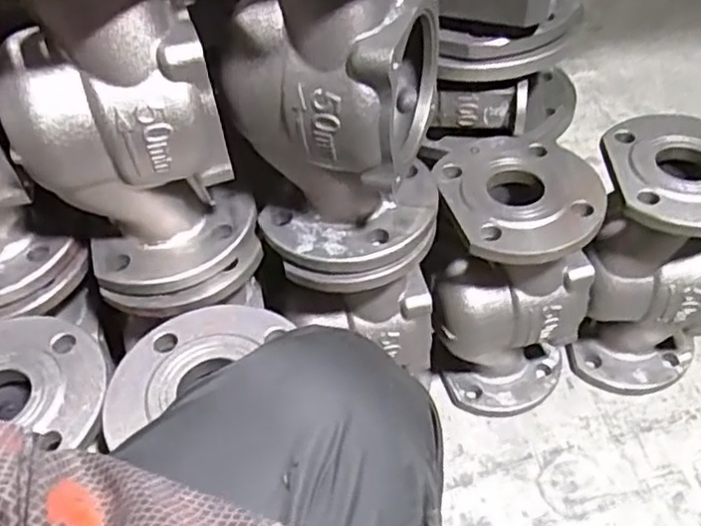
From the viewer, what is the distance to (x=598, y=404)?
764 millimetres

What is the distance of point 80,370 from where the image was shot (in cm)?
52.9

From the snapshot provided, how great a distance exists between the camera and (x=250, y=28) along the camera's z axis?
463 millimetres

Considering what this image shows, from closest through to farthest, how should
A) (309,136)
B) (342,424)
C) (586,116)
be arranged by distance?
(342,424), (309,136), (586,116)

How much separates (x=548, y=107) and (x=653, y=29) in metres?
0.648

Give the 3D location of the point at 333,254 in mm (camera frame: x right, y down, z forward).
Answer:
(-14, -7, 551)

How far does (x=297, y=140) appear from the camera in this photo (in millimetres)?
498

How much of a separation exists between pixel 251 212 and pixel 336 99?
6.85 inches

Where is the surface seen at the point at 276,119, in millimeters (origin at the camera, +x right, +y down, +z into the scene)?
(-54, -105, 500)

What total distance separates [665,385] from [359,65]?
0.548m

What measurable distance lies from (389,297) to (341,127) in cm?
21.9

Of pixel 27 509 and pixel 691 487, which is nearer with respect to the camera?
pixel 27 509

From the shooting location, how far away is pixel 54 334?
550mm

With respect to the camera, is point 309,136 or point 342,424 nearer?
point 342,424

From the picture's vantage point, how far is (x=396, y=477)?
0.278 m

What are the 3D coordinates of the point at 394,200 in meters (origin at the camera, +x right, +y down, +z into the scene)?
(0.038, -0.054, 0.589)

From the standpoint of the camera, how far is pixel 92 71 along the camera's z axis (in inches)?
17.90

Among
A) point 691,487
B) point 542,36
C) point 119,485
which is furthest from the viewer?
point 691,487

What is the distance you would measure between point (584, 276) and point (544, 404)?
18.8 centimetres

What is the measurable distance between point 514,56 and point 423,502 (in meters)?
0.443

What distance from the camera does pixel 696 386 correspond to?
2.530 feet

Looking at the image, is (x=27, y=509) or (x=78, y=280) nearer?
(x=27, y=509)

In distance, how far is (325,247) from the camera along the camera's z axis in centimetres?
55.9
